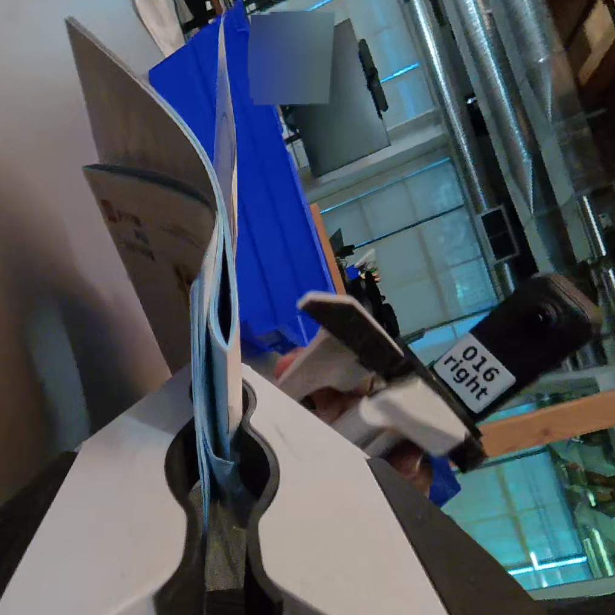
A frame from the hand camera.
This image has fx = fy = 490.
Input: What distance is there between the point at x=332, y=527 and the pale blue instruction booklet at pixel x=218, y=271?
Output: Straight-line distance, the point at x=332, y=527 to the pale blue instruction booklet at pixel x=218, y=271: 2.0 inches.
Input: What's the distance between the point at x=84, y=506 and the point at x=171, y=9?
Output: The straight-line distance between the point at x=84, y=506 and the point at x=171, y=9 is 35.1 inches.
Input: At what distance from the camera does the pale blue instruction booklet at pixel x=218, y=271 appear?
Output: The pale blue instruction booklet at pixel x=218, y=271 has a depth from the camera of 3.7 inches.
Input: Of the two, the point at x=84, y=506 and the point at x=171, y=9, which one is farther back?
Output: For the point at x=84, y=506 versus the point at x=171, y=9, the deeper object is the point at x=171, y=9.
Input: Distance of the point at x=332, y=527 from the lens?
Output: The depth at the point at x=332, y=527 is 3.0 inches.
